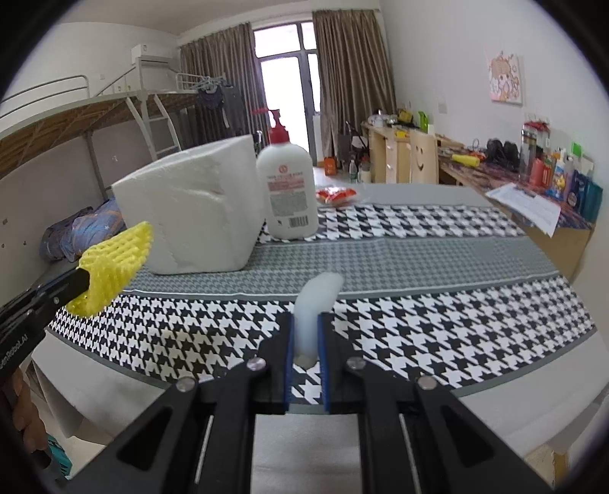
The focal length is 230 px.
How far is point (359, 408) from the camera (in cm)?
6.0
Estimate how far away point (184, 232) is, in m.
0.27
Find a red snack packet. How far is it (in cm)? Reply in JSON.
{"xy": [337, 196], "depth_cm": 43.2}
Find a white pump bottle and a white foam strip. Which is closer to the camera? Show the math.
White pump bottle: pixel (287, 190), depth ≈ 31.3 cm
White foam strip: pixel (316, 304), depth ≈ 13.5 cm
Comparison: 13.5 < 31.3
Closer to the camera: white foam strip
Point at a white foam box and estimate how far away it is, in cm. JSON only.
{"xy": [194, 213], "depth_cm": 25.4}
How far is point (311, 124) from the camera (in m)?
3.30
